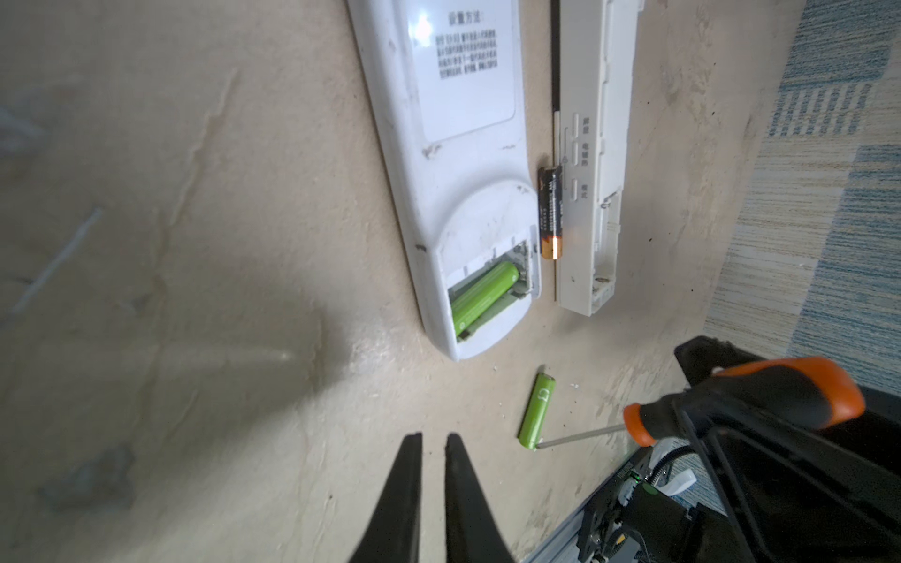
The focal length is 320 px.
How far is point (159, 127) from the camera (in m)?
0.067
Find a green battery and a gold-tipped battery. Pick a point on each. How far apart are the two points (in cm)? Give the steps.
Green battery: pixel (530, 432), depth: about 19.6 cm
Gold-tipped battery: pixel (549, 174), depth: about 14.7 cm
Offset across the image: about 13.6 cm
Depth offset = 19.6 - 14.7 = 4.9 cm
Total distance = sqrt(offset across the image^2 + depth offset^2) = sqrt(13.6^2 + 4.9^2) = 14.5 cm
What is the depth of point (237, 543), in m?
0.099
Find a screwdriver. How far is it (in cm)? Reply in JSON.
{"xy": [805, 390], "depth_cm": 11.2}
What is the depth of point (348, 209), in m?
0.097
